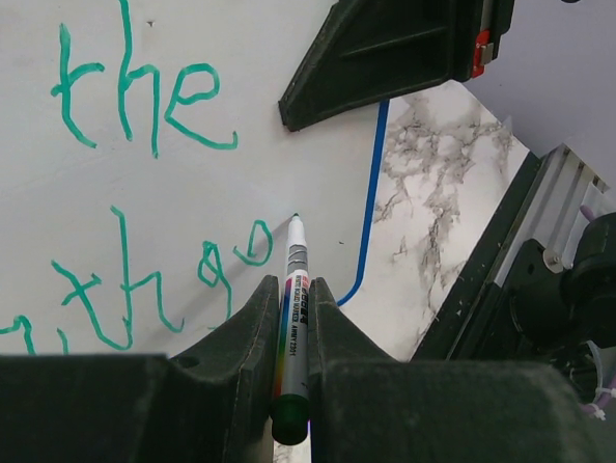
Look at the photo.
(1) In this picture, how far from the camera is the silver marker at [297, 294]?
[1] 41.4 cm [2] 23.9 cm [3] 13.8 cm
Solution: 3
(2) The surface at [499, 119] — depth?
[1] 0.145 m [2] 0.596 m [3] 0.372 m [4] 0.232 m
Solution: 2
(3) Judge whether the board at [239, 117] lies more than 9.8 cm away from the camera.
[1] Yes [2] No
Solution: 1
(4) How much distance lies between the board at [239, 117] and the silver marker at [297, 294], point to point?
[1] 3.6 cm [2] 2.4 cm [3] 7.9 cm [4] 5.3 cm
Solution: 3
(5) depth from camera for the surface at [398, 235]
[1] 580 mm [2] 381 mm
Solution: 2
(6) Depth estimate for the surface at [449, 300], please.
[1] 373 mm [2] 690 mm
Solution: 1
